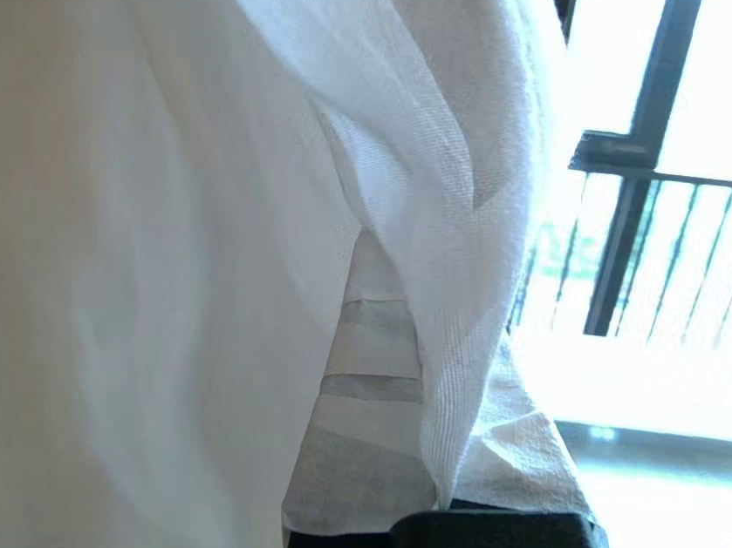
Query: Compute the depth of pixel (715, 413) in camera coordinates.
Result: 2.1 metres
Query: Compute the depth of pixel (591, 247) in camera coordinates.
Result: 1.9 metres
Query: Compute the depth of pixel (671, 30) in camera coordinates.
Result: 1.6 metres
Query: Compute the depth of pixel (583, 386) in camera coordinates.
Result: 2.1 metres
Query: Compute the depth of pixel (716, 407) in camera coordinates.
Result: 2.1 metres
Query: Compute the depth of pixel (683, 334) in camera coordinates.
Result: 2.0 metres
